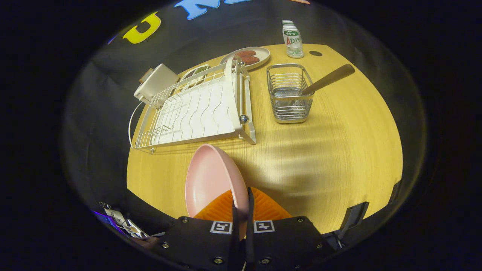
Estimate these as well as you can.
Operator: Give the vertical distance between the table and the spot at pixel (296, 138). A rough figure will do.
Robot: 0 inches
